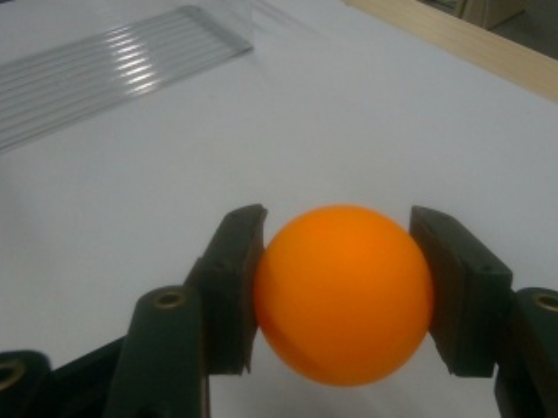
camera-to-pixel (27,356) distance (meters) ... 0.059
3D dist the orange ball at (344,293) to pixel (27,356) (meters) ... 0.050
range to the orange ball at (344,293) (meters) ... 0.062
